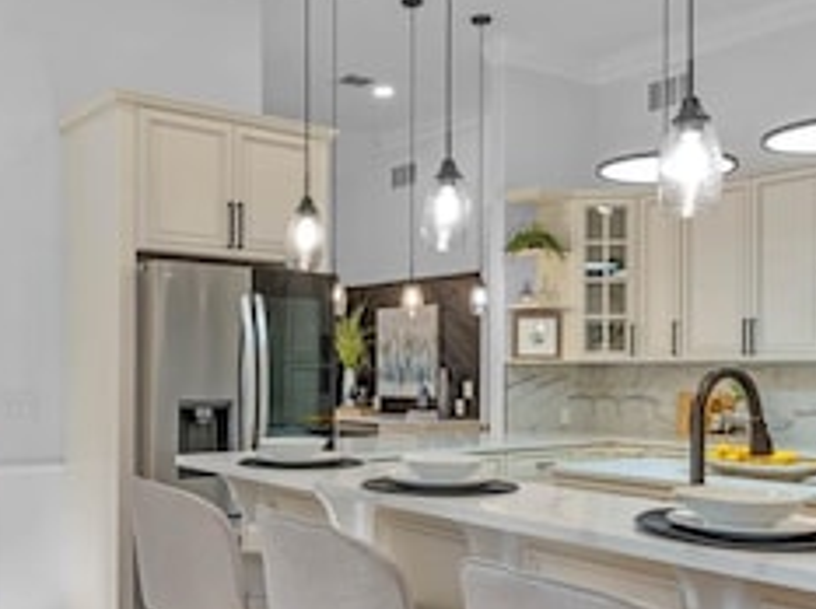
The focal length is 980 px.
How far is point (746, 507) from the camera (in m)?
1.743
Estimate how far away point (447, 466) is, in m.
2.438
